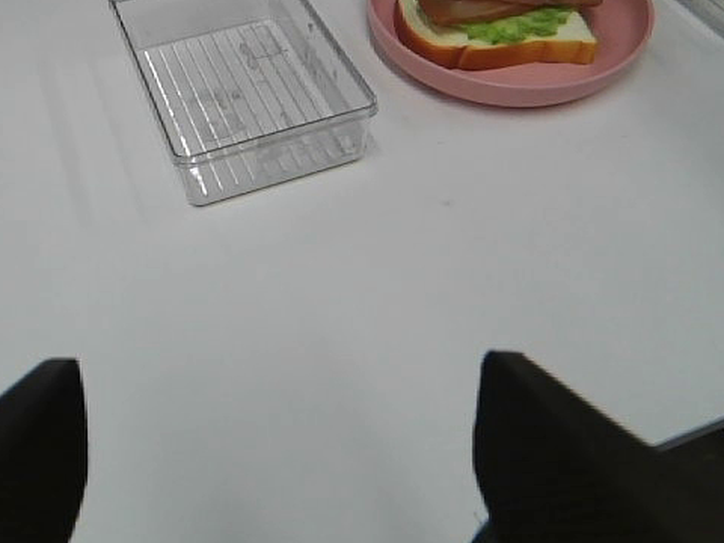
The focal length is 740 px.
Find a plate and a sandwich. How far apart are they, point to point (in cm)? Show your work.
Plate: pixel (620, 21), depth ≈ 56.5 cm
Sandwich: pixel (483, 9), depth ≈ 54.7 cm
Gap in the image plane ≈ 10.7 cm
Depth gap = 56.5 − 54.7 = 1.8 cm
Straight-line distance = √(gap in the image plane² + depth gap²) = √(10.7² + 1.8²) = 10.9 cm
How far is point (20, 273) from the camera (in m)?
0.443
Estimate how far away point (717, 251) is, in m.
0.443
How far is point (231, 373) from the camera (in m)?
0.397
